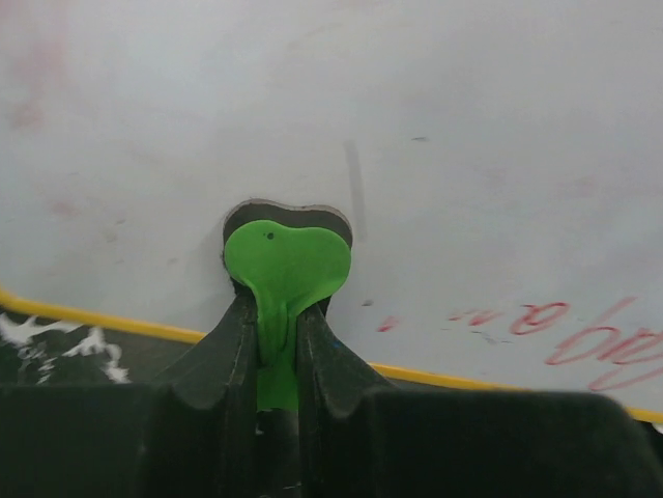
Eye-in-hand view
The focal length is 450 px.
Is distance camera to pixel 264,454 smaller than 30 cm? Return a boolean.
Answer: True
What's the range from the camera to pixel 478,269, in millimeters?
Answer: 151 mm
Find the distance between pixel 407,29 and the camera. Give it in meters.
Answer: 0.112 m
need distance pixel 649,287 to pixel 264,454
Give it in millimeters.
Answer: 145 mm
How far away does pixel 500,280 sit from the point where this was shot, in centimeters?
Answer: 15.4 cm
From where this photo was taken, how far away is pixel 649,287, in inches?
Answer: 6.3 in
